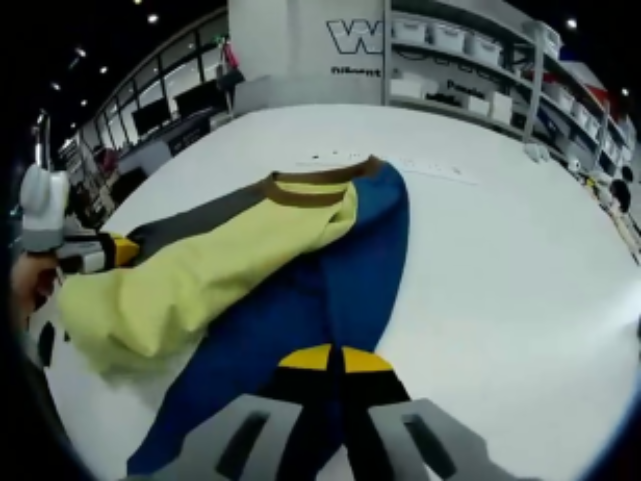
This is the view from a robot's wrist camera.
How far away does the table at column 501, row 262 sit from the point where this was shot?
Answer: Maybe 0.158 m.
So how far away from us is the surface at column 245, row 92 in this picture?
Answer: Roughly 1.528 m.
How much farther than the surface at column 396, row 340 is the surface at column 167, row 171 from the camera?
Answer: Looks like 0.252 m.
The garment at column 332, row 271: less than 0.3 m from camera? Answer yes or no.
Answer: yes
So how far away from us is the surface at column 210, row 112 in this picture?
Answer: Looks like 1.551 m.
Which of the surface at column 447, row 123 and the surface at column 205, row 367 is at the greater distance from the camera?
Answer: The surface at column 447, row 123 sits farther back.
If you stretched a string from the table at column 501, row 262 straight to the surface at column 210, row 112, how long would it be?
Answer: ~2.439 m
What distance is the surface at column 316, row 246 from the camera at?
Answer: Roughly 0.145 m from the viewpoint.
